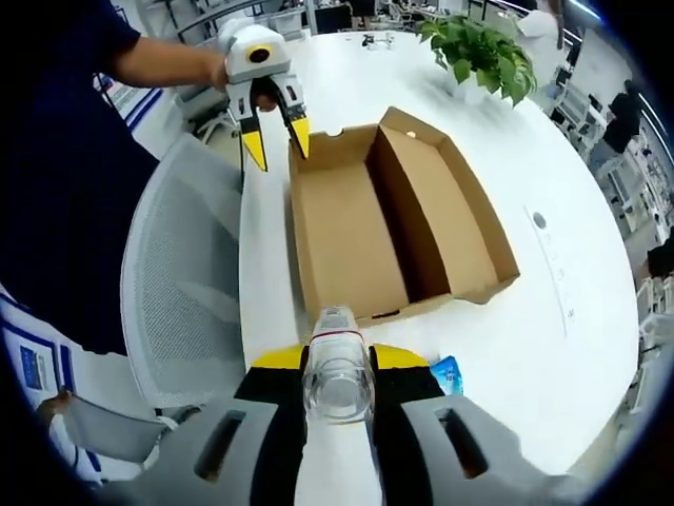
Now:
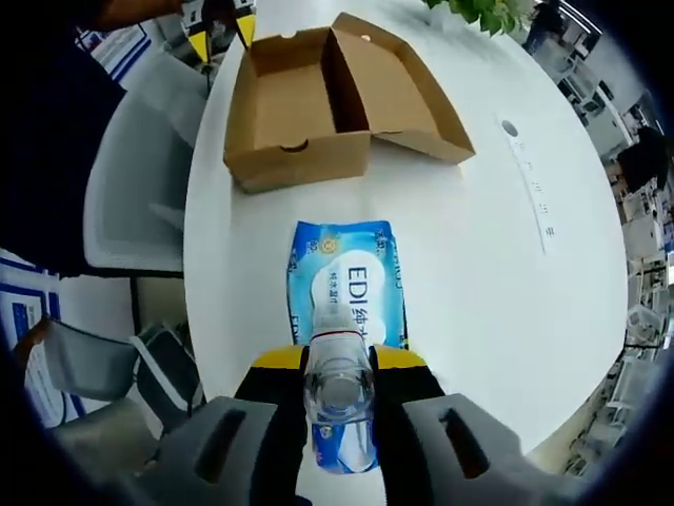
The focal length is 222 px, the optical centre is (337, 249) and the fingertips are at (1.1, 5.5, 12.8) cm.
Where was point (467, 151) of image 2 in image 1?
[514, 277]
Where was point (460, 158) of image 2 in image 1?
[508, 284]
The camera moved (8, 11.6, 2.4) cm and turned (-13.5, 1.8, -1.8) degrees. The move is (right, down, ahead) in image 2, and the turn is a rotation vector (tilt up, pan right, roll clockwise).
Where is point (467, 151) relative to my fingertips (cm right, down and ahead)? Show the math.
Match in image 1: (514, 277)
Lens distortion: too large to triangulate
Estimated depth ≈ 22.6 cm
Right of the camera ≈ 16.3 cm
Down from the camera ≈ -12.4 cm
From the fingertips = (right, down, depth) - fingertips = (16.3, -12.4, 22.6) - (1.1, 5.5, 12.8) = (15.2, -17.9, 9.8) cm
Would the fingertips close on that exact spot? no
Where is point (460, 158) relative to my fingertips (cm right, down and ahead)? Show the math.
Match in image 1: (508, 284)
Lens distortion: too large to triangulate
Estimated depth ≈ 24.7 cm
Right of the camera ≈ 16.5 cm
Down from the camera ≈ -12.1 cm
From the fingertips = (right, down, depth) - fingertips = (16.5, -12.1, 24.7) - (1.1, 5.5, 12.8) = (15.4, -17.6, 11.9) cm
Would the fingertips close on that exact spot? no
